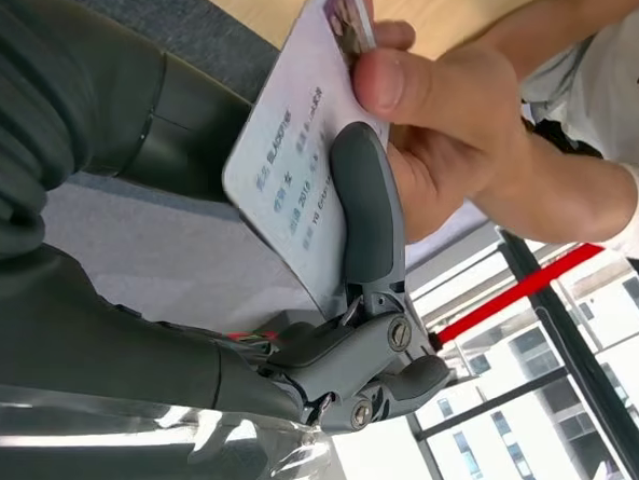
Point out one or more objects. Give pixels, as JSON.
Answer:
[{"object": "ID card", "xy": [300, 168]}]

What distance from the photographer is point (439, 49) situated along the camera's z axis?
1.716 feet

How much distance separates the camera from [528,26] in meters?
0.505

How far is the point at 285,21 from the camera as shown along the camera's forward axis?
0.416m

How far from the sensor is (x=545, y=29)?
50.5 centimetres

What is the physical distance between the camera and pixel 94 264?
6.617 ft
